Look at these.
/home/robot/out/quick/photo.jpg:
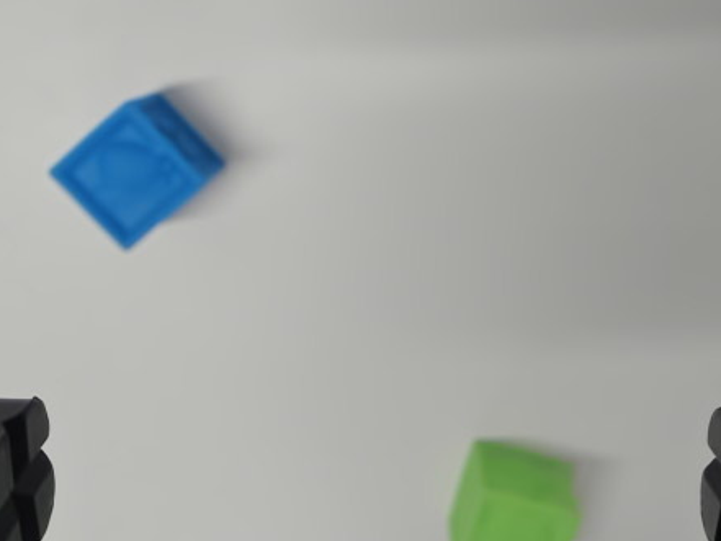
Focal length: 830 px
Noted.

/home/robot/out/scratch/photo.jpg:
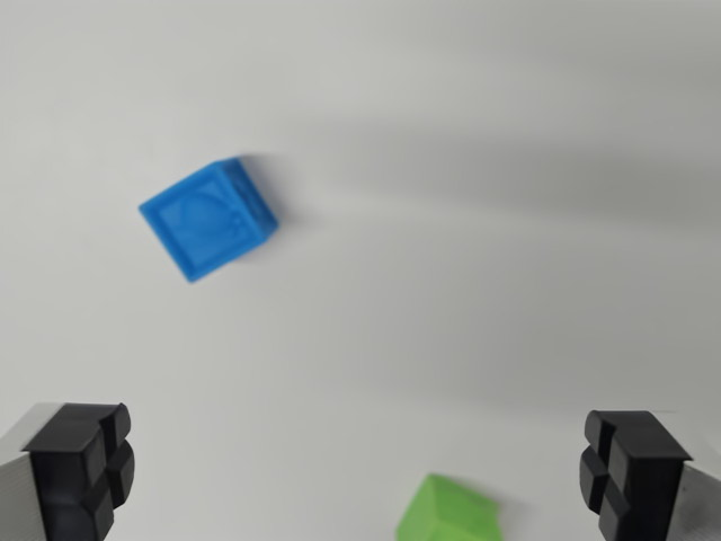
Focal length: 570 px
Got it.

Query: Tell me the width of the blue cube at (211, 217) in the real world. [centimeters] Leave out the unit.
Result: 6.9
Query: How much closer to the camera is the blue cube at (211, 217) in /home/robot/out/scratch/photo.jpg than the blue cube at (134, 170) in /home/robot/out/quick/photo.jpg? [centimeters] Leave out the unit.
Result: 6.7
